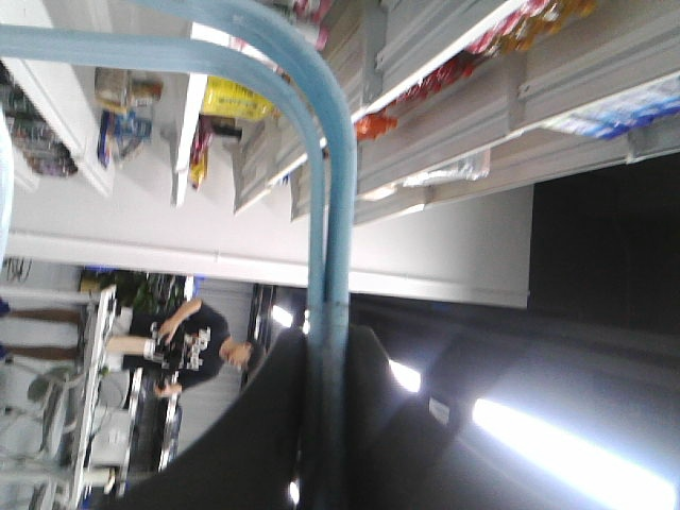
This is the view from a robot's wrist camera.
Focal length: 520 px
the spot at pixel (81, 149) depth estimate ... 151.4 cm
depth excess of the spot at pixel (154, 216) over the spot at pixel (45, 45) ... 246.9 cm
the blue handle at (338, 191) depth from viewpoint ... 12.6 cm
